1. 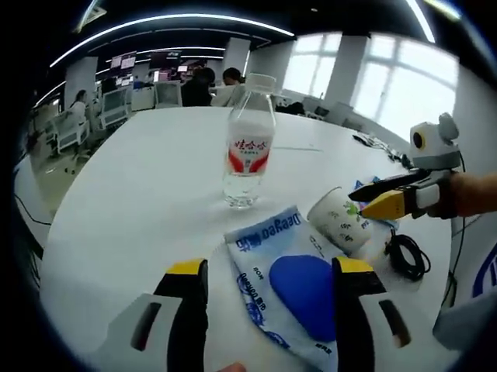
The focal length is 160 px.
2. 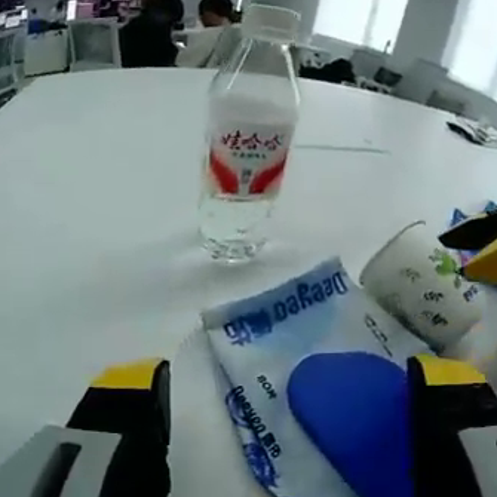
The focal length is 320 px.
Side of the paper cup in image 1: right.
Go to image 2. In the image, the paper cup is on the right.
